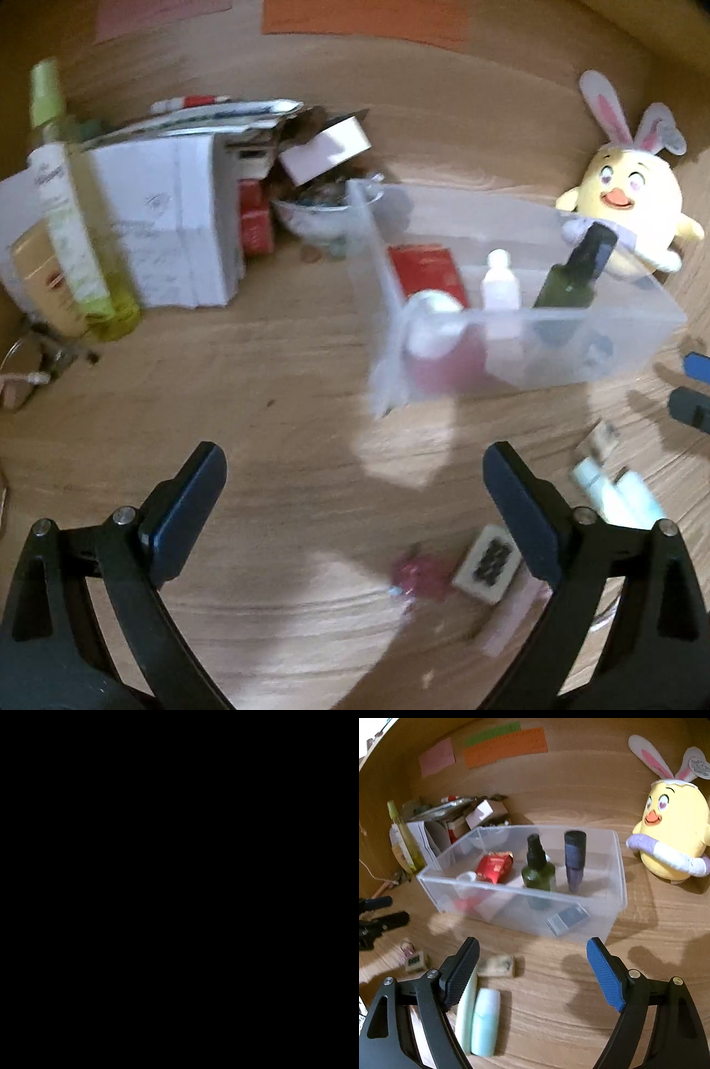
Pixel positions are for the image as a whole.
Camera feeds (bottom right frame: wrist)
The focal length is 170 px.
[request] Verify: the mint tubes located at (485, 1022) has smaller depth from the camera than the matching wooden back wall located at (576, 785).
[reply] Yep
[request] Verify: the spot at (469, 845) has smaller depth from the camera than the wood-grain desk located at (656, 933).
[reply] Nope
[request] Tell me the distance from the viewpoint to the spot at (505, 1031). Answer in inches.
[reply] ~5 in
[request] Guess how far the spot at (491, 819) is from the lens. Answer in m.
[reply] ~0.34 m
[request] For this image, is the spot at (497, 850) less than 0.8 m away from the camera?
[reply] Yep
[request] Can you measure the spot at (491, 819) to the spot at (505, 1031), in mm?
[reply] ~381 mm
